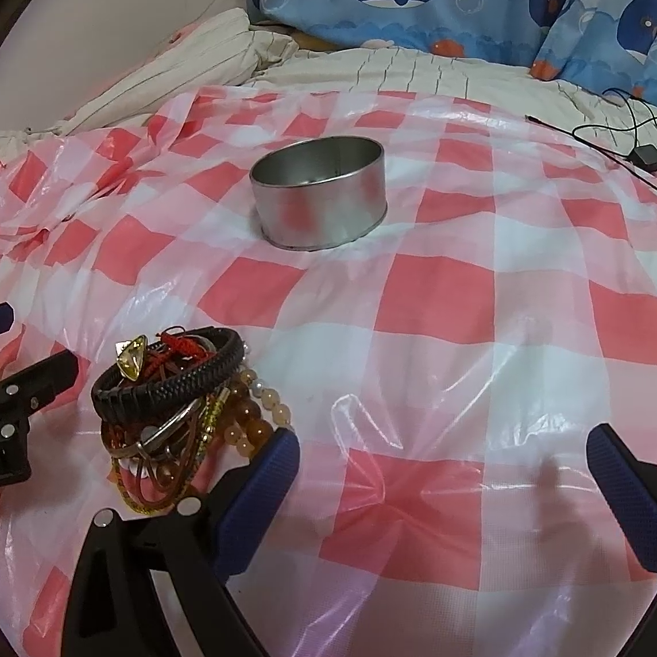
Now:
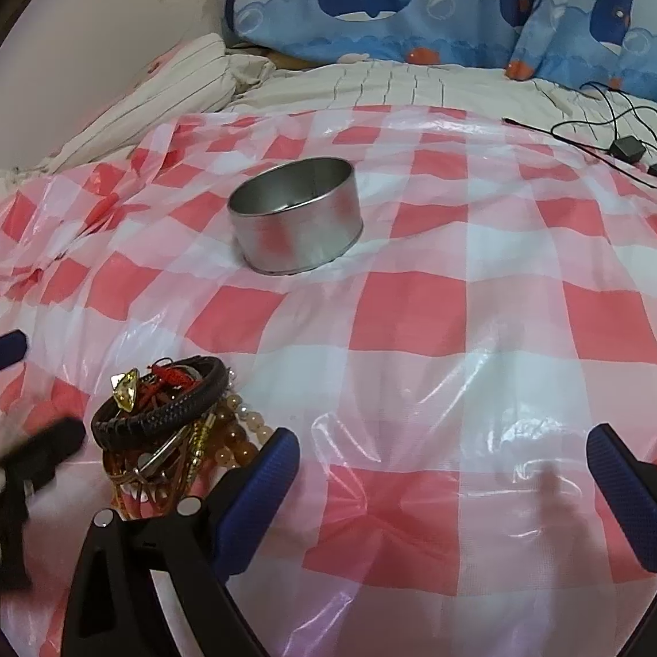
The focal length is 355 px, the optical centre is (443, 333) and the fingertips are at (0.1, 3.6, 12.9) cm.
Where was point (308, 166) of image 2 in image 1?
[334, 144]
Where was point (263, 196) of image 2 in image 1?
[286, 169]
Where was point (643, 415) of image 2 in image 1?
out of view
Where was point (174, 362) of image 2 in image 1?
[186, 331]
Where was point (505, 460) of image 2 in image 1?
[529, 453]
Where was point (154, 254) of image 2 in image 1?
[167, 220]
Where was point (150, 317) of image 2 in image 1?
[161, 284]
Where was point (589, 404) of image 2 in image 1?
[611, 403]
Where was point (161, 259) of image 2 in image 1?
[175, 226]
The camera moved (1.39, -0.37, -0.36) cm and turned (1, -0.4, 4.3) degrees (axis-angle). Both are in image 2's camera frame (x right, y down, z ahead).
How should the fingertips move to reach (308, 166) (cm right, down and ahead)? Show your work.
Match in image 1: (334, 144)
Lens distortion: too large to triangulate
Estimated depth: about 25.8 cm
Right of the camera: about -11.3 cm
Down from the camera: about -14.1 cm
From the fingertips = (right, down, depth) - fingertips = (-11.3, -14.1, 25.8) - (0.1, 3.6, 12.9) = (-11.4, -17.7, 12.9) cm
Is that point where the fingertips would close? no
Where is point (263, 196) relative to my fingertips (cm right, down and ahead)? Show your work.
Match in image 1: (286, 169)
Lens distortion: too large to triangulate
Estimated depth: about 25.0 cm
Right of the camera: about -14.9 cm
Down from the camera: about -11.4 cm
From the fingertips = (right, down, depth) - fingertips = (-14.9, -11.4, 25.0) - (0.1, 3.6, 12.9) = (-15.0, -15.0, 12.1) cm
Is that point where the fingertips would close? no
